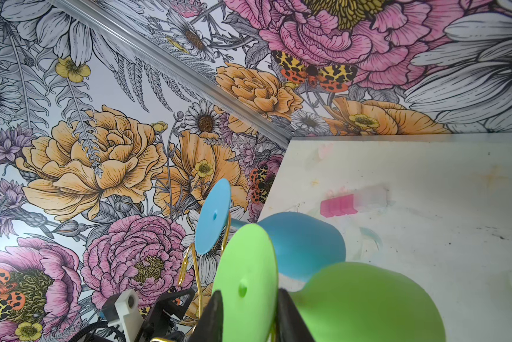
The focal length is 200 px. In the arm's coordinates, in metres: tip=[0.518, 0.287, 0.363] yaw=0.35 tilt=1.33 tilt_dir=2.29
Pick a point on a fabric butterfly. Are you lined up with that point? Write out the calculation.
Fabric butterfly: at (332, 77)
Where the gripper would land, going straight down: (475, 335)
Offset right in the picture ≈ 0.030 m, ignoring height (the point only appears left of the landing spot because of the viewpoint)
Offset up in the picture ≈ 0.359 m
Picture right, in the arm's axes = (cos(yaw), sin(yaw)) = (cos(0.35), sin(0.35)) = (0.939, 0.343)
Picture up, in the arm's axes = (-sin(yaw), cos(yaw)) = (-0.343, 0.939)
Move = offset right × picture right + offset up × picture up = 0.030 × (0.939, 0.343) + 0.359 × (-0.343, 0.939) = (-0.095, 0.347) m
Goal = tip + move = (0.518, 0.287) + (-0.095, 0.347) = (0.423, 0.634) m
Length of the move = √((-0.095)² + 0.347²) = 0.360 m
Lined up (within 0.02 m)? 0.360 ≥ 0.02, so no
